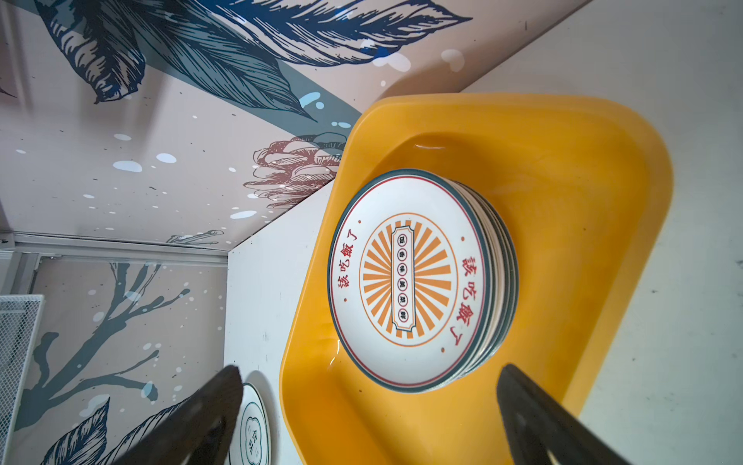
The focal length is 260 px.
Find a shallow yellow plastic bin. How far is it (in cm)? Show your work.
Location: (566, 162)
Opposite edges: (317, 240), (616, 329)
Size in the image = √((616 - 317)² + (329 - 240)²) = 312 px
Real size ≈ 25.2 cm
Depth = focal length × real size / size in the image = 260 × 25.2 / 312 = 21.0 cm
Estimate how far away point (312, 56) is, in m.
0.254
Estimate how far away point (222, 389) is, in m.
0.083
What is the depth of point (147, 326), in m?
0.620
